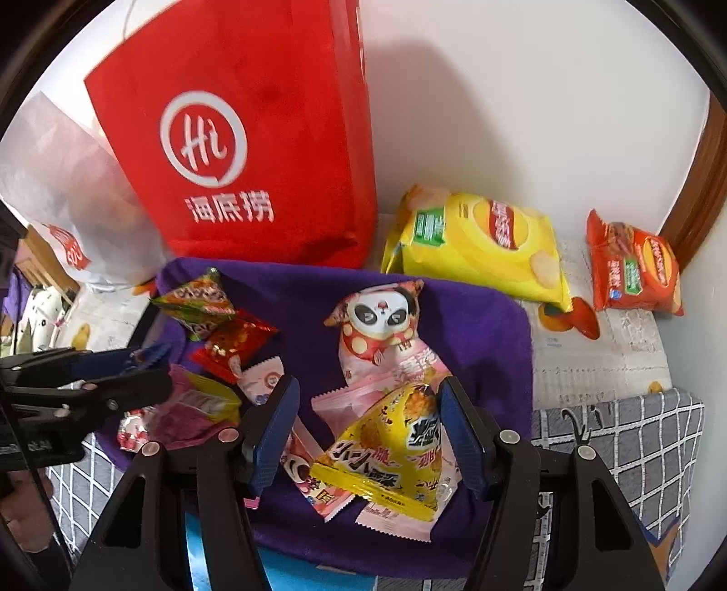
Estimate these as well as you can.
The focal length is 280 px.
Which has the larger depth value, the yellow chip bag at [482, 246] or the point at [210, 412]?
the yellow chip bag at [482, 246]
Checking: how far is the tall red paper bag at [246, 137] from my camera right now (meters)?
roughly 0.15 m
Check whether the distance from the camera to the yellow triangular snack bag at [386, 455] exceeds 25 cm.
no
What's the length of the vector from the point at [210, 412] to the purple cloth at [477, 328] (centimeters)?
roughly 19 cm
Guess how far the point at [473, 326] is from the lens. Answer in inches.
roughly 8 in
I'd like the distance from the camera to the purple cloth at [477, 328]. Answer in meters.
roughly 0.20 m
